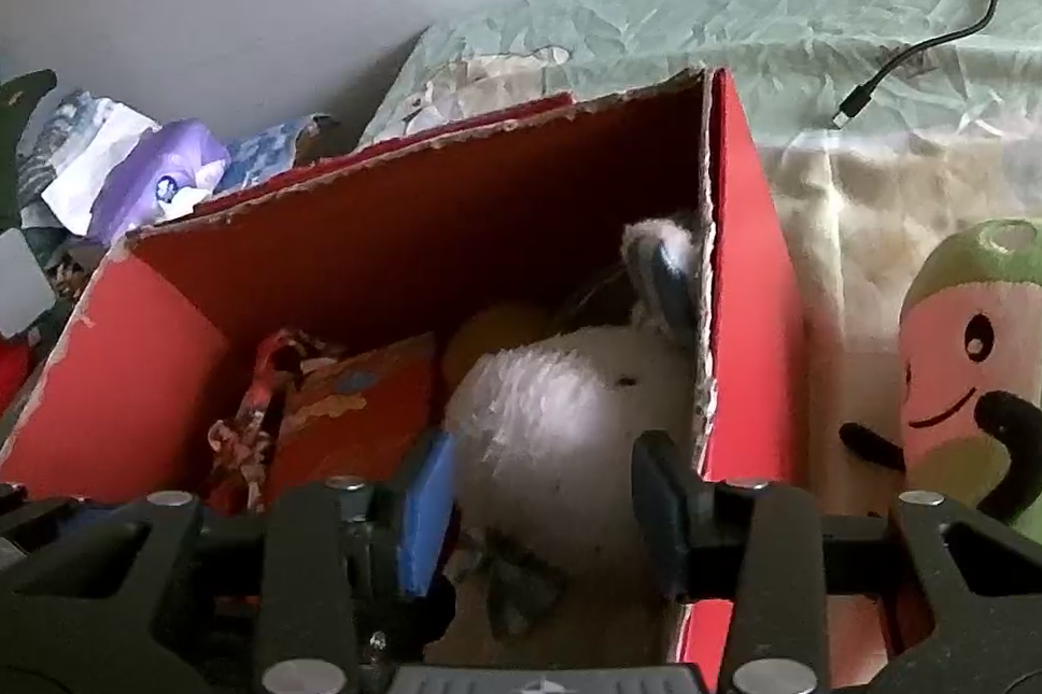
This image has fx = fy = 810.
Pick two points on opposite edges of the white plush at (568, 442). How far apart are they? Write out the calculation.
Actual size: about 5.9 cm
Edge pixels: (568, 334), (568, 576)
Apparent size = 576 - 334 = 242 px
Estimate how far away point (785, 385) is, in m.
0.242
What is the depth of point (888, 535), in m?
0.084
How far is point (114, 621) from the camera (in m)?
0.059
